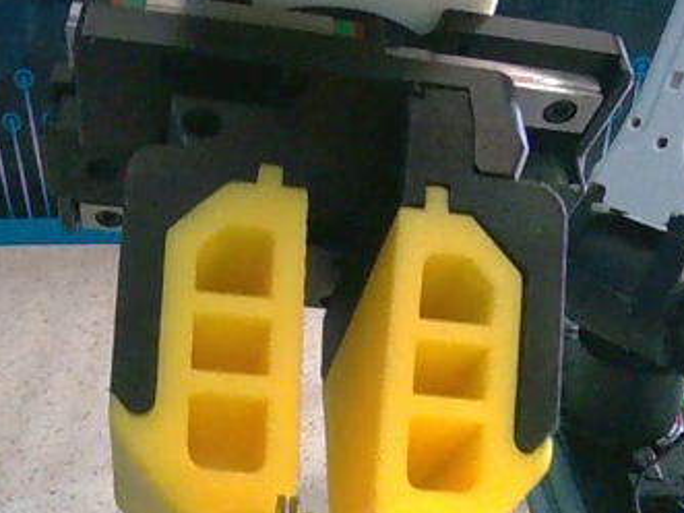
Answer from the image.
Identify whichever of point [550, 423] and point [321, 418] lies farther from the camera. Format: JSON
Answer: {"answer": "point [321, 418]"}
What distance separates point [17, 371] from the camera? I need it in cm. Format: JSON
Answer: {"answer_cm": 53.5}
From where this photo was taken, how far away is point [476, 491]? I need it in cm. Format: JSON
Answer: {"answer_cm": 11.0}
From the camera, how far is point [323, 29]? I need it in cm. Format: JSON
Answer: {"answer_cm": 12.9}
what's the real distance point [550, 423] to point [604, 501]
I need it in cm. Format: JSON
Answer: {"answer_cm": 35.4}
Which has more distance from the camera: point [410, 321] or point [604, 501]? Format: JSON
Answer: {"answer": "point [604, 501]"}
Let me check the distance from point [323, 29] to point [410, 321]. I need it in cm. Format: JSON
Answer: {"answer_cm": 4.9}
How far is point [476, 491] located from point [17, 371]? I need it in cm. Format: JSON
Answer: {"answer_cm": 49.2}
